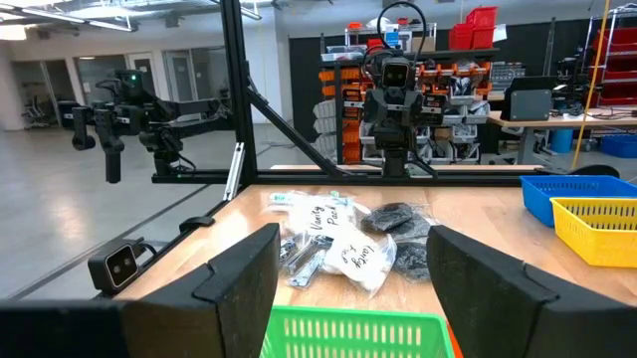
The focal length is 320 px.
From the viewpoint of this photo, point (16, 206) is 3.05 m away.
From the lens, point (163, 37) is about 4.35 m away.
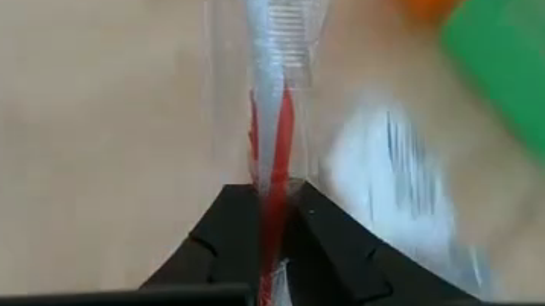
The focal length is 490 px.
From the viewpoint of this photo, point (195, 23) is 0.30 m away.
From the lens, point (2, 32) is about 0.25 m away.
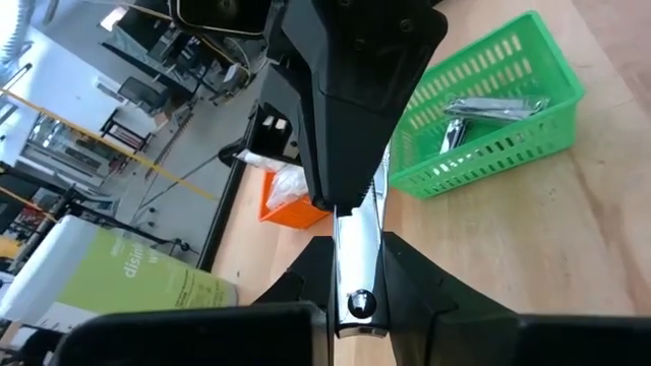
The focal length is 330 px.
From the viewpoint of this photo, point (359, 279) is 0.10 m away.
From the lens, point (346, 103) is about 0.11 m away.
